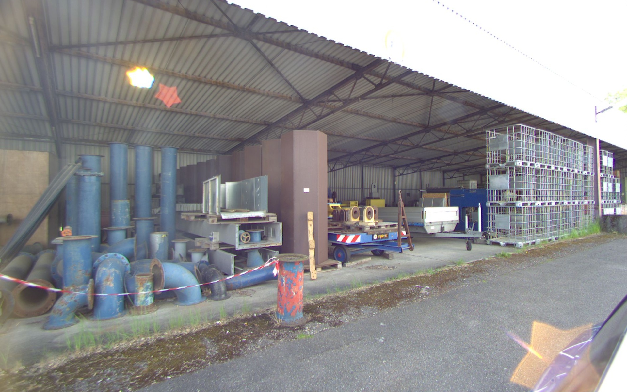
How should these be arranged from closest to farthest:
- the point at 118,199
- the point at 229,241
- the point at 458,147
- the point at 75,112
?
the point at 229,241 → the point at 118,199 → the point at 75,112 → the point at 458,147

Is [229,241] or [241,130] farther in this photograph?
[241,130]

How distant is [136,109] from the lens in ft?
39.5

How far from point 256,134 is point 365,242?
994cm

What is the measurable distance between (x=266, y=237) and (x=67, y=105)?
9.91 meters

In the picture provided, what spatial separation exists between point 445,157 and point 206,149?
18.6m

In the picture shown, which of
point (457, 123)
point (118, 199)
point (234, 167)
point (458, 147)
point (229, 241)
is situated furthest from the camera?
point (458, 147)

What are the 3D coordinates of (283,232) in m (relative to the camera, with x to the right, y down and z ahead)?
(-0.51, 0.78, 6.49)

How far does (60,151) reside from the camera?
1449 centimetres

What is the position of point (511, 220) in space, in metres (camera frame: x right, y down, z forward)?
(5.91, 0.79, 9.47)

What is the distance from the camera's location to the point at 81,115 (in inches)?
481

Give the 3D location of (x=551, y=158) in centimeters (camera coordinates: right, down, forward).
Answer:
(777, -103, 1042)

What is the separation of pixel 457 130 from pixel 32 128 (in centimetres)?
1997

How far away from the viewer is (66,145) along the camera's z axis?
14.7 m

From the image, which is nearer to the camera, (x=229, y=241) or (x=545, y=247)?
(x=229, y=241)

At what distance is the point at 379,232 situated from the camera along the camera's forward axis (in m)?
7.21

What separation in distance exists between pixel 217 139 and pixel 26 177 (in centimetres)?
862

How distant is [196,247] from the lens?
6.97 metres

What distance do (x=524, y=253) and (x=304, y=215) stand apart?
587 cm

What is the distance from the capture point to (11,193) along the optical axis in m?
8.71

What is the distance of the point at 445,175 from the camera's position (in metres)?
32.1

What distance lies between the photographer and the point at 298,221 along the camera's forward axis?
6.20 metres

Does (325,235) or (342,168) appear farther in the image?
(342,168)
